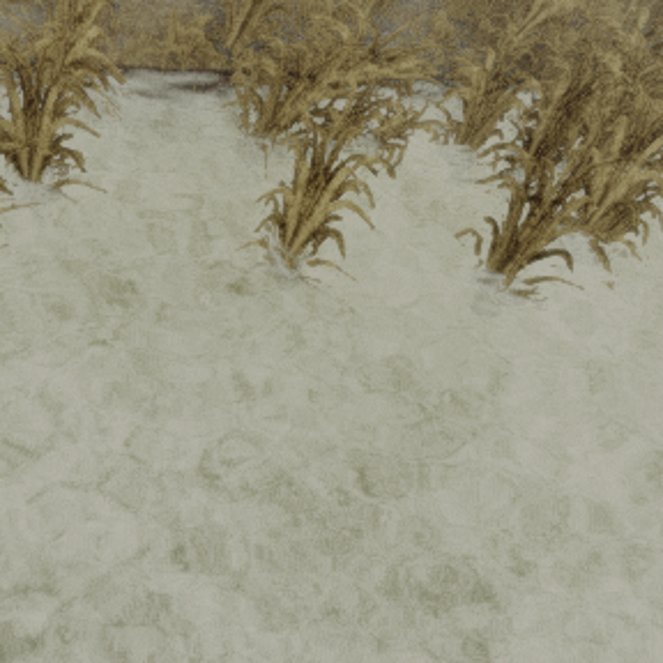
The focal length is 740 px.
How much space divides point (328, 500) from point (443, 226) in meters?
3.03

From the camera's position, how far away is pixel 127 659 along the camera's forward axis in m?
3.82

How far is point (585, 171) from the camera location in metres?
4.88

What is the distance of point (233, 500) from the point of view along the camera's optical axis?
14.8 ft

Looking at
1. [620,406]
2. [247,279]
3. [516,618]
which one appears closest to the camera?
[516,618]

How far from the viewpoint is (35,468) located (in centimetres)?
422

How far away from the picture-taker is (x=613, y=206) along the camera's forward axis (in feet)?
19.5

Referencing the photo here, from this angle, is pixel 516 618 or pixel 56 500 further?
pixel 516 618

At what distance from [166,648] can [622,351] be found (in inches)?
170

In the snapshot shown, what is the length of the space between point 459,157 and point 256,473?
12.0 ft

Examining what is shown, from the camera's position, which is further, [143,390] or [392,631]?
[143,390]

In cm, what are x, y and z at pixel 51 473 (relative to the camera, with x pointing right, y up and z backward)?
(-161, -79, -423)

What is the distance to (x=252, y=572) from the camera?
429cm

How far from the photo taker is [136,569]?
13.4 ft

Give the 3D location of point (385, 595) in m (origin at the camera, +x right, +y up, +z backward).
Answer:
(0.29, -1.49, -4.47)

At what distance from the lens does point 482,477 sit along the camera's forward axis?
519 centimetres

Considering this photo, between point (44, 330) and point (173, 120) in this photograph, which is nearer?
point (44, 330)

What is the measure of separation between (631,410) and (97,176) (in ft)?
15.0

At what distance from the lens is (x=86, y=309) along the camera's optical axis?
4.96 meters

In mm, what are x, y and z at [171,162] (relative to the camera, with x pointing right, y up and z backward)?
(-1352, 1433, -5975)

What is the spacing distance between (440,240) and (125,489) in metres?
3.59

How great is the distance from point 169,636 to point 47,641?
0.60 metres

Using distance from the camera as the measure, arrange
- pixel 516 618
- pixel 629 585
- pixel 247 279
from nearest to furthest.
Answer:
pixel 516 618 < pixel 629 585 < pixel 247 279
